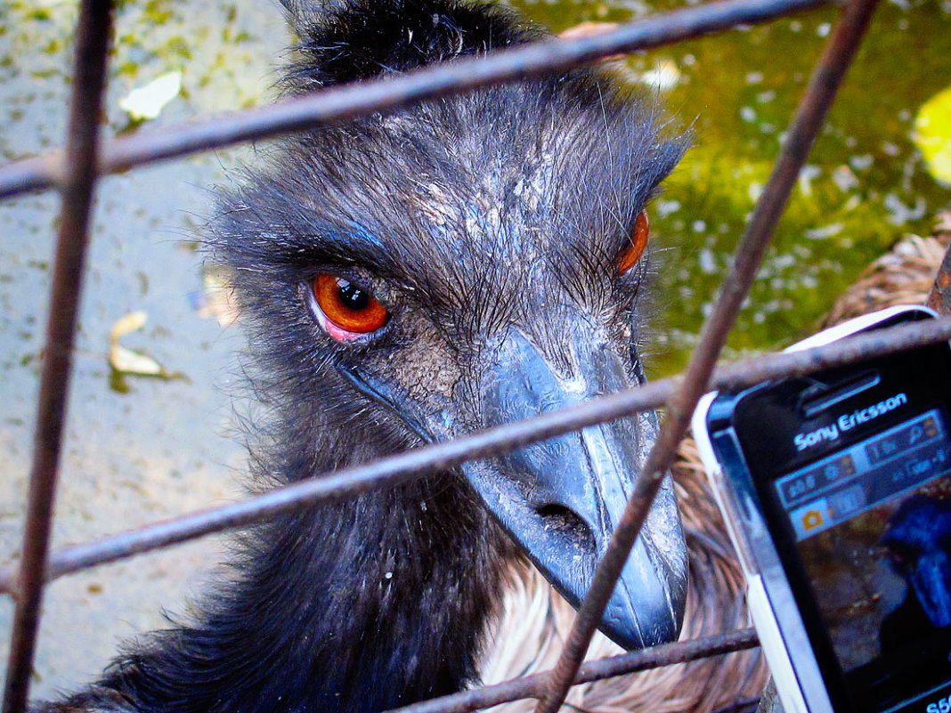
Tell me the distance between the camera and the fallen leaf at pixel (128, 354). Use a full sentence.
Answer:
The fallen leaf at pixel (128, 354) has a depth from the camera of 92.9 cm.
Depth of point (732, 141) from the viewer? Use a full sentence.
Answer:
Point (732, 141) has a depth from the camera of 105.0 cm.
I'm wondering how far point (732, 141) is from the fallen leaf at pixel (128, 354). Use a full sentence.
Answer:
The direct distance between the fallen leaf at pixel (128, 354) and point (732, 141) works out to 44.0 cm.
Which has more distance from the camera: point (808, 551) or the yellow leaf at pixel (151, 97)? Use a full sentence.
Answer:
For the yellow leaf at pixel (151, 97) versus point (808, 551), the deeper object is the yellow leaf at pixel (151, 97).
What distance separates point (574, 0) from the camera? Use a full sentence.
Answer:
Along the camera's viewing axis, point (574, 0) is 111.9 cm out.
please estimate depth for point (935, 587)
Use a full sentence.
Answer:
Point (935, 587) appears at a camera distance of 46.1 cm.
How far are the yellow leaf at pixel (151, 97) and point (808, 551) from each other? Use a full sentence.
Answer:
The 3D distance between the yellow leaf at pixel (151, 97) and point (808, 551) comes to 70.7 cm.
